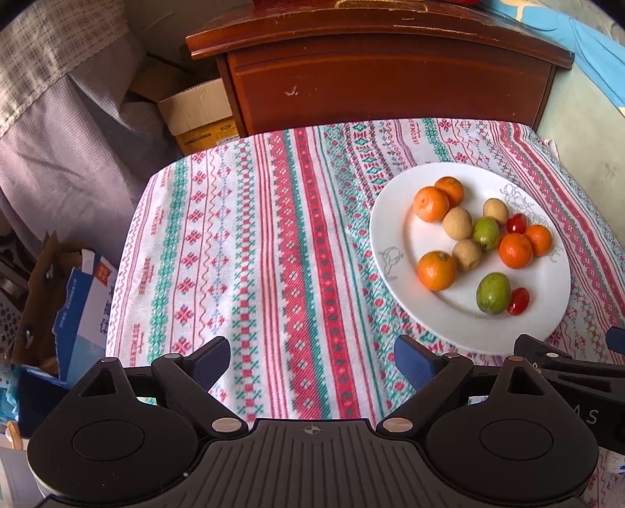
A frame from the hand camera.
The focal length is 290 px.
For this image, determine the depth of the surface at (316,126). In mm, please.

310 mm.

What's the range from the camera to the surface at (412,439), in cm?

5.7 cm.

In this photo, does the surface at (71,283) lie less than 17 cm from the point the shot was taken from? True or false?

False.

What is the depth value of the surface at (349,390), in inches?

7.5 in.

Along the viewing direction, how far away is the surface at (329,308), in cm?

22.5 cm.

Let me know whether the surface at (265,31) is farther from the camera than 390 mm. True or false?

False.

